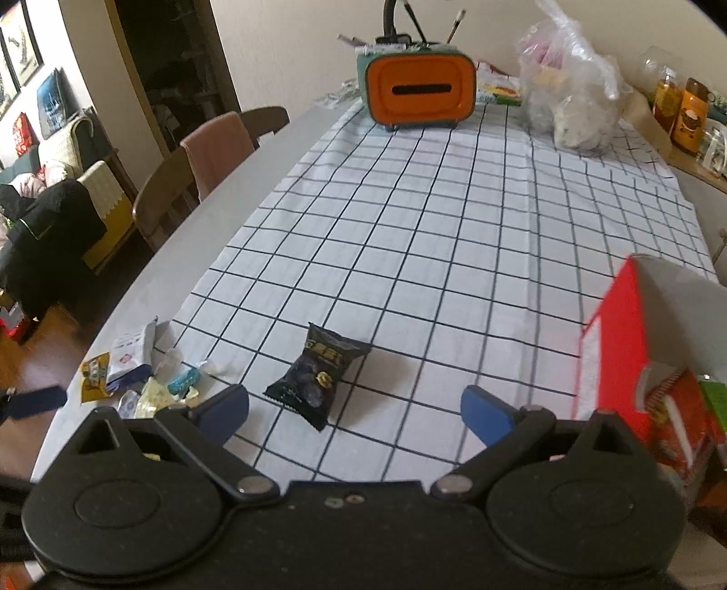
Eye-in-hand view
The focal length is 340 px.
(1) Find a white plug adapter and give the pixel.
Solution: I can't tell, because I don't see any white plug adapter.
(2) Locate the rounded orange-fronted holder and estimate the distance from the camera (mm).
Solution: (420,91), 465 millimetres
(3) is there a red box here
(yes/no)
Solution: yes
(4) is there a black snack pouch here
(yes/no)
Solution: yes
